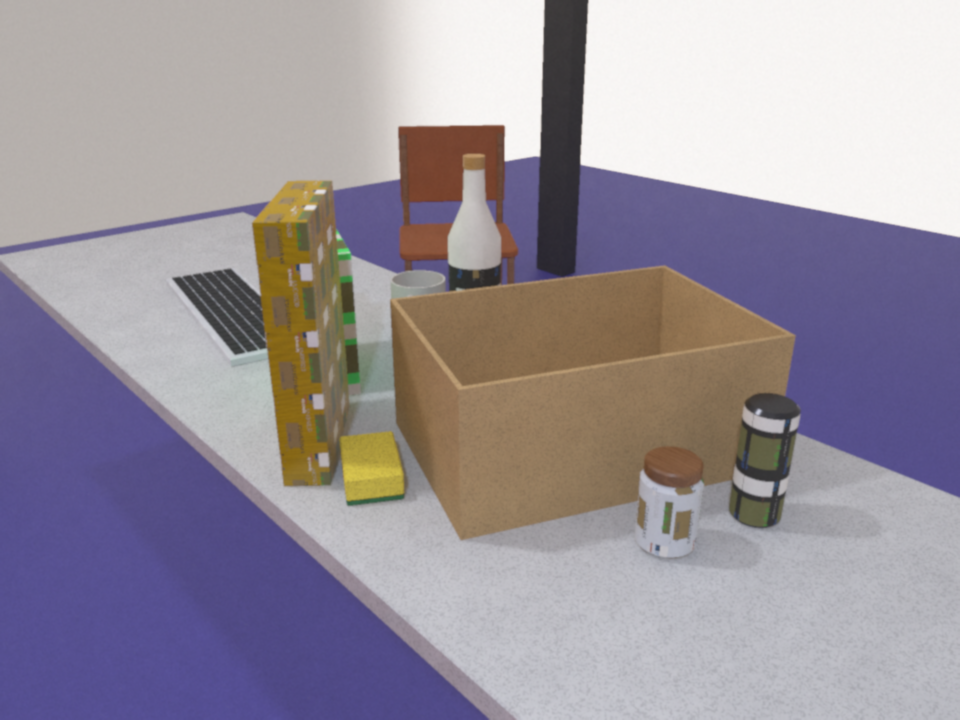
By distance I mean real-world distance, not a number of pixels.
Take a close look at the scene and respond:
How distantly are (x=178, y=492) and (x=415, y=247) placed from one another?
1215mm

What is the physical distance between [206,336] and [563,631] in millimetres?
839

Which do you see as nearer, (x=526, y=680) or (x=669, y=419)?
(x=526, y=680)

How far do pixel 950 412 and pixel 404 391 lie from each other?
2.498 m

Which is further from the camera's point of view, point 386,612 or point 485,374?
point 485,374

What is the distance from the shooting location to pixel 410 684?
1682mm

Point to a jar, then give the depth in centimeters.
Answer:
(669, 502), 75.3 centimeters

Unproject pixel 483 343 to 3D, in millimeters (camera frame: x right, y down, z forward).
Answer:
(4, -21, 1026)

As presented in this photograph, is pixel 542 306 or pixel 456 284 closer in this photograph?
pixel 542 306

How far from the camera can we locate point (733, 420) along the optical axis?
0.877m

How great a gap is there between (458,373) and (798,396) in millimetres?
2196

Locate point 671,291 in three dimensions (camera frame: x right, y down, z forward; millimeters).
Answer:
(254, -91, 1065)

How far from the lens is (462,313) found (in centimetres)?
99.9

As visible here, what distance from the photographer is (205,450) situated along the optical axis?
3.287ft

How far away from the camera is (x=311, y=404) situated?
86.0 cm

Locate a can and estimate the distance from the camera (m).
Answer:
[763,459], 0.793 m

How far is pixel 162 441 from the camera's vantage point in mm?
2601

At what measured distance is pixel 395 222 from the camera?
201.04 inches

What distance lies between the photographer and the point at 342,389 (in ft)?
3.312
